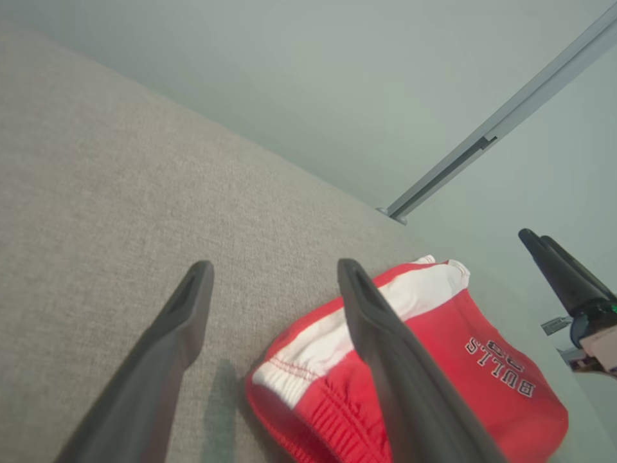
Measured from the camera, the closer of point column 277, row 383 and point column 365, row 157 is point column 277, row 383.
Between point column 246, row 199 and point column 69, row 180, the object deeper in the scene is point column 246, row 199.
Seen from the camera, point column 464, row 60 lies at a depth of 572mm.
Measured from the camera, point column 324, row 87 is 578mm away.
